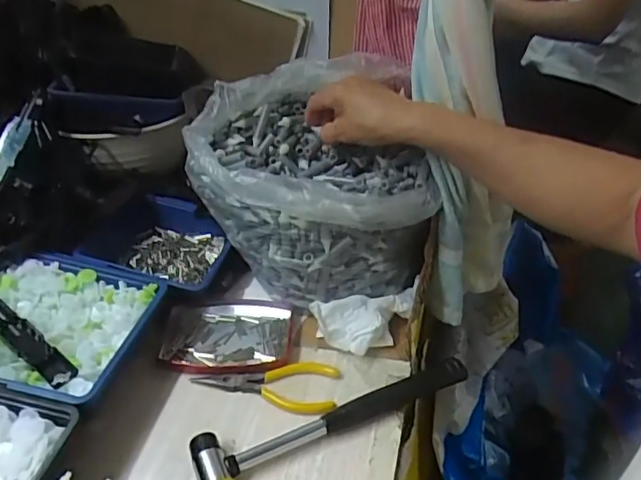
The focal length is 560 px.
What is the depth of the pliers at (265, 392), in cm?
48.2
